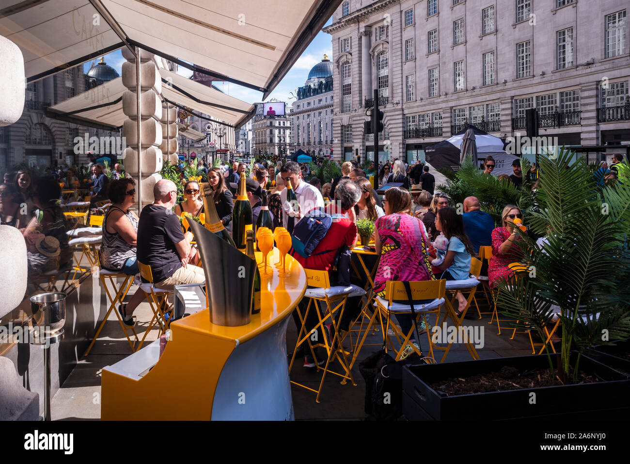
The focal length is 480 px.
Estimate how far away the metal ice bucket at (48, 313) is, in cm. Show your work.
Endpoints: (52, 292), (52, 334)
Real size ~ 25.2 cm
Size in pixels = 334 - 292 = 42 px
Depth = focal length * real size / size in pixels = 480 * 25.2 / 42 = 288.0 cm
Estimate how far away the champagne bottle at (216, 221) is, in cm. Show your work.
Endpoints: (205, 182), (232, 246)
Real size ~ 40.3 cm
Size in pixels = sqrt((232 - 205)**2 + (246 - 182)**2) = 69 px
Depth = focal length * real size / size in pixels = 480 * 40.3 / 69 = 280.3 cm
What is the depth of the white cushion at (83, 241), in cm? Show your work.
Endpoints: (68, 242), (102, 239)
Real size ~ 35.8 cm
Size in pixels = sqrt((102 - 68)**2 + (242 - 239)**2) = 34 px
Depth = focal length * real size / size in pixels = 480 * 35.8 / 34 = 505.4 cm
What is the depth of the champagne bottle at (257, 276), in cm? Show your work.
Endpoints: (249, 228), (258, 312)
Real size ~ 34.5 cm
Size in pixels = sqrt((258 - 249)**2 + (312 - 228)**2) = 84 px
Depth = focal length * real size / size in pixels = 480 * 34.5 / 84 = 197.1 cm
